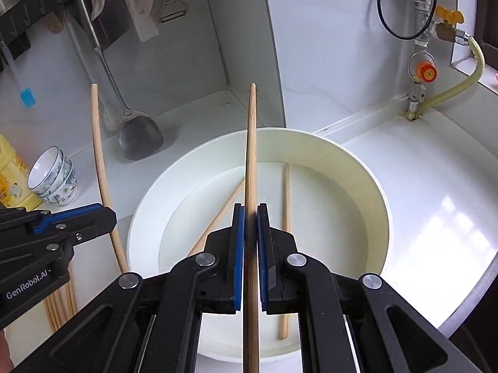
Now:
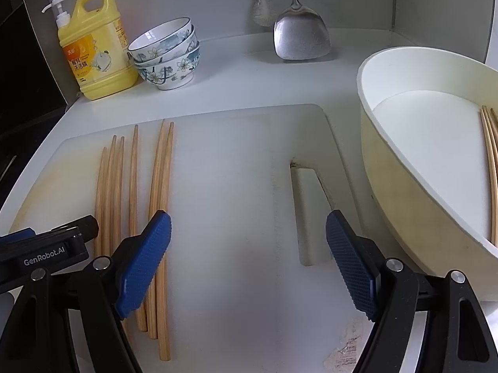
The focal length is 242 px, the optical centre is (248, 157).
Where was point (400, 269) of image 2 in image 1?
on the gripper
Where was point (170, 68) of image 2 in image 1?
[57, 195]
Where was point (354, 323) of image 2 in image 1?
hidden
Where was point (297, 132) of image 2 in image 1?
hidden
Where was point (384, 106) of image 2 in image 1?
[181, 207]
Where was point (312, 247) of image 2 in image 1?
hidden
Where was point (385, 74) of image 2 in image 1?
[174, 183]
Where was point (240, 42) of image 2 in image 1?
[104, 146]
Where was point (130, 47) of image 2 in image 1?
[28, 181]
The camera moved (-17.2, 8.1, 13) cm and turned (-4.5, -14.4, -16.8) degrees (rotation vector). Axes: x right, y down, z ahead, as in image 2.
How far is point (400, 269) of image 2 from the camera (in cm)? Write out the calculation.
In image 1: it moves with the camera, so can't triangulate
Depth ~ 6.6 cm
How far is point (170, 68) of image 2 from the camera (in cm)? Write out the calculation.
In image 1: (57, 195)
Lens distortion: too large to triangulate
Depth ~ 34.8 cm
